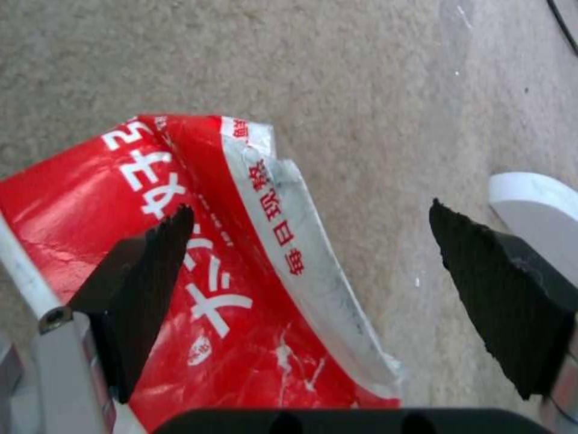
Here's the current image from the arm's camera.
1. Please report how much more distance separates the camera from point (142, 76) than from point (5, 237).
3.8 centimeters
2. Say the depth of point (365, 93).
21.0 centimeters
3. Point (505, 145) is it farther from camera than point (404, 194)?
yep
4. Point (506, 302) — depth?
8.6 centimeters
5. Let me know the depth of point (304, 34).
18.9 centimeters
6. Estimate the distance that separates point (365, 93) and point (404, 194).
6.1 centimeters
